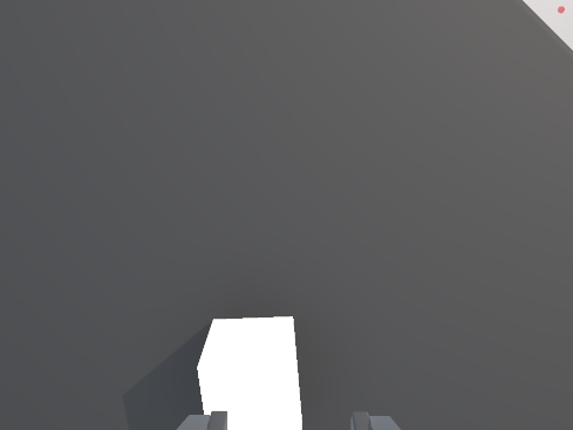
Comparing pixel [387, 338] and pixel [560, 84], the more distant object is pixel [387, 338].
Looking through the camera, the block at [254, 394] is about 0.265 m away.
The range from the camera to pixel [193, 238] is 0.282 m.
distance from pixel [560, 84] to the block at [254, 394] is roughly 0.161 m
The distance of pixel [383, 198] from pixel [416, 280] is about 0.038 m.
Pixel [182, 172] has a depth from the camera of 0.272 m.
